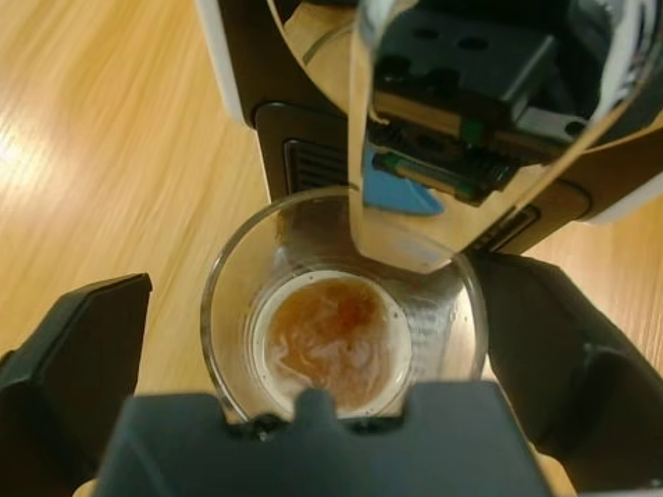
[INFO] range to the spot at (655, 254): 23.7 cm
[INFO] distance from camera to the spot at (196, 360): 19.7 cm
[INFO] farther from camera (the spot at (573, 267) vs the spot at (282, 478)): the spot at (573, 267)
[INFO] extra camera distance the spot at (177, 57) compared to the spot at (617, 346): 18.8 cm
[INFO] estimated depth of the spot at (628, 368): 7.2 cm
